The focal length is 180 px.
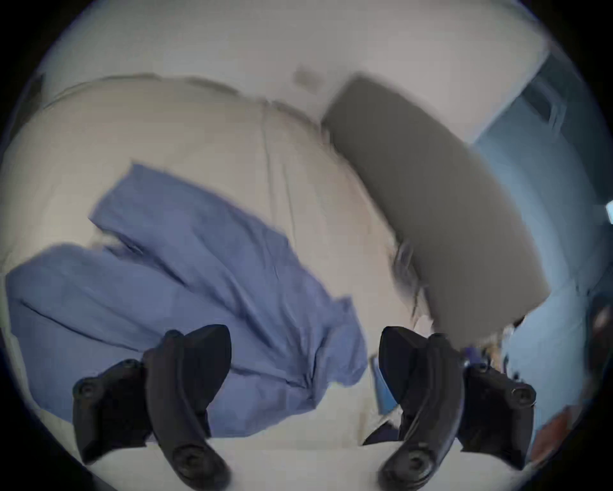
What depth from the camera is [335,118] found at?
3.276ft

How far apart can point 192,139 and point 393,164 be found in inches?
30.54

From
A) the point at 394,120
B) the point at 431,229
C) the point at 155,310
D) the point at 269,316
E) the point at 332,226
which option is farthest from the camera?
the point at 394,120

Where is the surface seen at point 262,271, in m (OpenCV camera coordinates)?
(-0.075, 0.043, 0.298)

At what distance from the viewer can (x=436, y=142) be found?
0.532m

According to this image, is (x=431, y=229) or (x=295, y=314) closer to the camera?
(x=295, y=314)

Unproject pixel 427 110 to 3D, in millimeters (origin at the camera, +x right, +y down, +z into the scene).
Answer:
(532, -601, 535)

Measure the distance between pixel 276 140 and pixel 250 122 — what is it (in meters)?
0.130

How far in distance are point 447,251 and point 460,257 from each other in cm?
5.5

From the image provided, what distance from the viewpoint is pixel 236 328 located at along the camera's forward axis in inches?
8.85

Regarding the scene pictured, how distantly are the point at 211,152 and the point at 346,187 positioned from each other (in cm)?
52.6

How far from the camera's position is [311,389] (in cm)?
22.6

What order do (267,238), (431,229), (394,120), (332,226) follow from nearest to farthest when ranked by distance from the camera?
1. (267,238)
2. (332,226)
3. (431,229)
4. (394,120)

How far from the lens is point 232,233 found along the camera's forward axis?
0.986 ft

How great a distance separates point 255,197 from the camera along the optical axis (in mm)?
376

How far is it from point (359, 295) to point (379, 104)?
969mm

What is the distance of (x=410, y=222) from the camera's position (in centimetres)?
65.6

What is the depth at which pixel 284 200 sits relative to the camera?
429mm

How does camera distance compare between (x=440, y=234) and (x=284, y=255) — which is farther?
(x=440, y=234)

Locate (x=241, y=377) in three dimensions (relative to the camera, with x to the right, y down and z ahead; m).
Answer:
(-0.087, 0.174, 0.190)

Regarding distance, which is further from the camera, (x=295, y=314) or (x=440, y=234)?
(x=440, y=234)

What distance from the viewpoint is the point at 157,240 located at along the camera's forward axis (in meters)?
0.209

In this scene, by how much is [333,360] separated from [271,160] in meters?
0.521
